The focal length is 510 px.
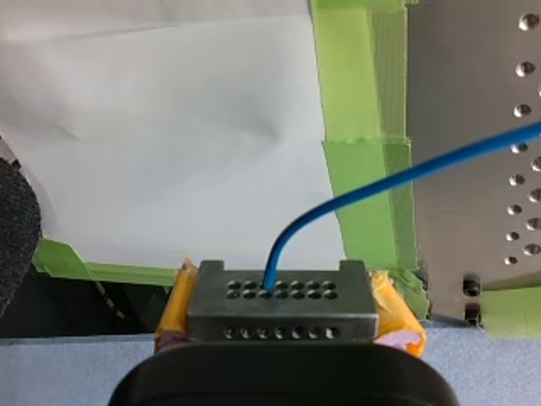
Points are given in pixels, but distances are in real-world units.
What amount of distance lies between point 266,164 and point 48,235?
23.7 cm

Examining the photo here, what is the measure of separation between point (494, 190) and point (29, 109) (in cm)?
29.5

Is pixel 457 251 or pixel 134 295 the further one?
pixel 134 295

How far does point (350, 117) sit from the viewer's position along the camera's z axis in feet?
0.824

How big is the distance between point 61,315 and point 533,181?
70.0cm

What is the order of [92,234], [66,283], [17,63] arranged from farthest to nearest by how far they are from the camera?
[66,283], [92,234], [17,63]

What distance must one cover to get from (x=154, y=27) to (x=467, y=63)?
0.485 ft

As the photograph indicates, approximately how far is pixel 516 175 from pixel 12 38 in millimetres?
290

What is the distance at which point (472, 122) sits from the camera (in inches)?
9.22

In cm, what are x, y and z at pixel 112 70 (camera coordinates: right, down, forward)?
(-8.8, -7.4, 28.8)

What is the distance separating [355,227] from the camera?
1.006 ft

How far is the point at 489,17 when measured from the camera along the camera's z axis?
20.0cm

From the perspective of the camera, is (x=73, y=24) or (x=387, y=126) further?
(x=73, y=24)

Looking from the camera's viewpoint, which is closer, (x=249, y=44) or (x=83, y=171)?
(x=249, y=44)

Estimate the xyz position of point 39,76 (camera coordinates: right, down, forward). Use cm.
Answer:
(-14.2, -7.8, 31.9)

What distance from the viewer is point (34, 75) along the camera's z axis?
319 mm

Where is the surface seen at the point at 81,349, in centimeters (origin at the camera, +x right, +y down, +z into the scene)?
(-15.0, 11.6, 40.4)

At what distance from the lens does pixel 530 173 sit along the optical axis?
24.5 centimetres

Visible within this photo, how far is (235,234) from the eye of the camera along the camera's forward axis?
1.144 ft

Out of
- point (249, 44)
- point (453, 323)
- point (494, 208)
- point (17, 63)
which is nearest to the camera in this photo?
point (249, 44)

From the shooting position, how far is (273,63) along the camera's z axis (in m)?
0.244

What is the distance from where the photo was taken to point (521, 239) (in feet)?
0.906

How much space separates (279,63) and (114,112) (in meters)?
0.121
